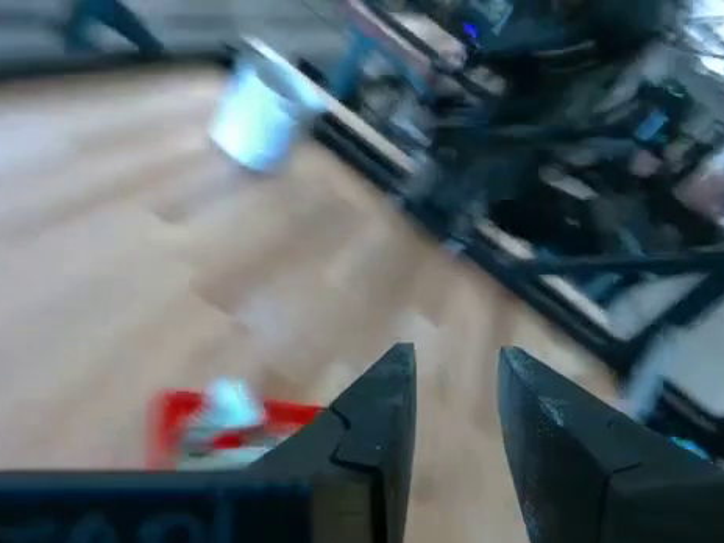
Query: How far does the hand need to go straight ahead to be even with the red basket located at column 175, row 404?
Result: about 13.3 cm
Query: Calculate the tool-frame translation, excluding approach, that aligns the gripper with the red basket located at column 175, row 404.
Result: left by 14.0 cm and down by 9.6 cm
